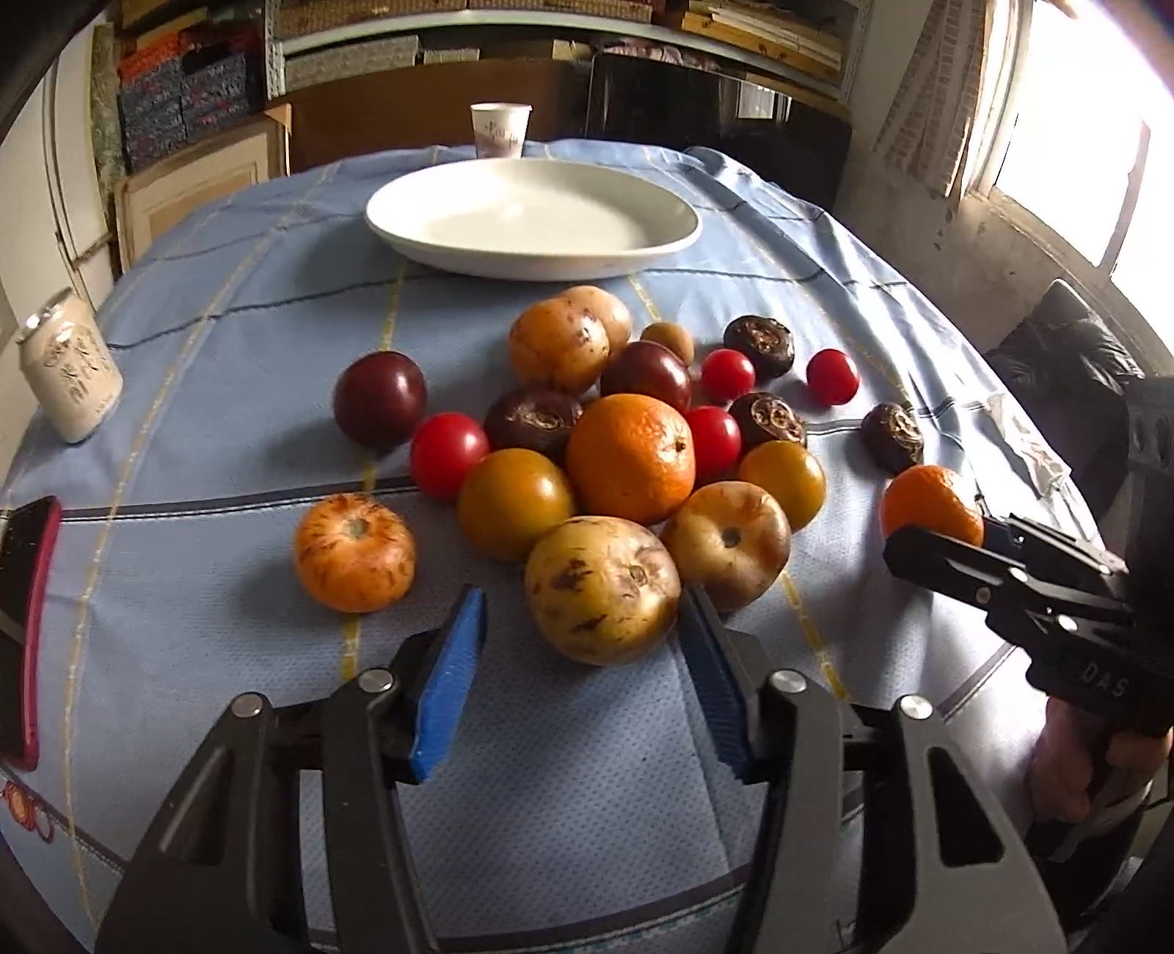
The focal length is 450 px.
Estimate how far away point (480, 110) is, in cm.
38.3
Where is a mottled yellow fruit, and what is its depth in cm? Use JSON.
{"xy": [604, 589], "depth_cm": 11.0}
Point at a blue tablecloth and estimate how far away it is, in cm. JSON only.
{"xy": [221, 294], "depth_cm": 24.7}
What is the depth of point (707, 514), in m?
0.142
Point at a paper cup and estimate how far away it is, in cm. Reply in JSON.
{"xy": [501, 129], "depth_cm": 40.2}
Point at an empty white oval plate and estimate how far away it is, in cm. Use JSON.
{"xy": [534, 217], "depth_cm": 32.8}
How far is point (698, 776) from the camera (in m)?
0.107
